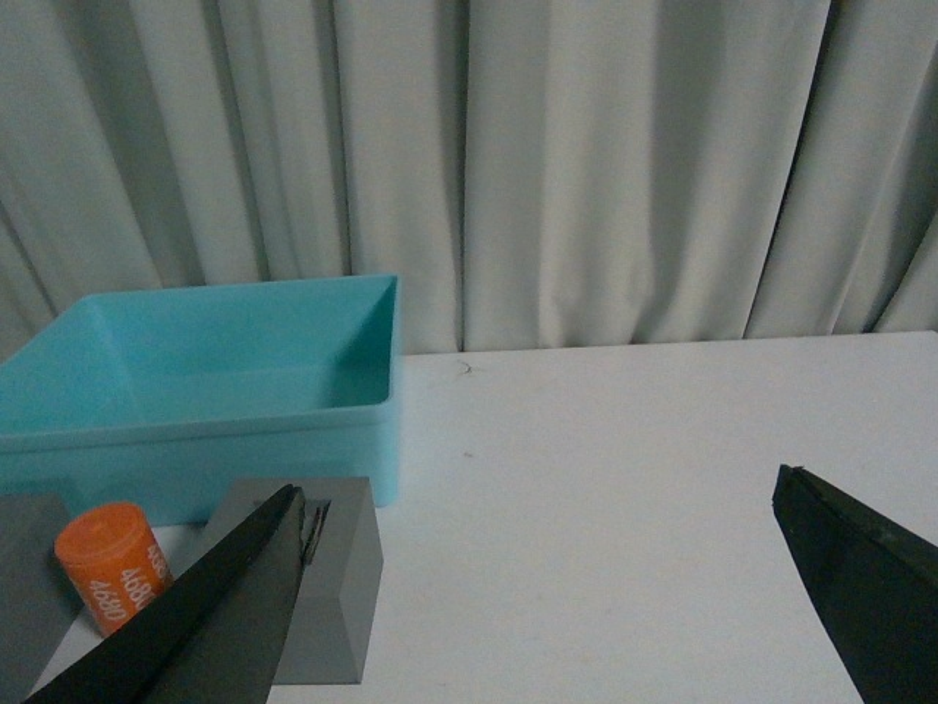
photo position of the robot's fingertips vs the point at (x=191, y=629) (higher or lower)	higher
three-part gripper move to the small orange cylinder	left: 21.1 centimeters, down: 18.7 centimeters, forward: 15.0 centimeters
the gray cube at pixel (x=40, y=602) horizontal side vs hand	left
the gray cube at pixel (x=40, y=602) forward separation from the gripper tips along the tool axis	15.5 centimeters
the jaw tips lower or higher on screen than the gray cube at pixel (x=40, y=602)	higher
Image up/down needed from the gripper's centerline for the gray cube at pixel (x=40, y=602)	down
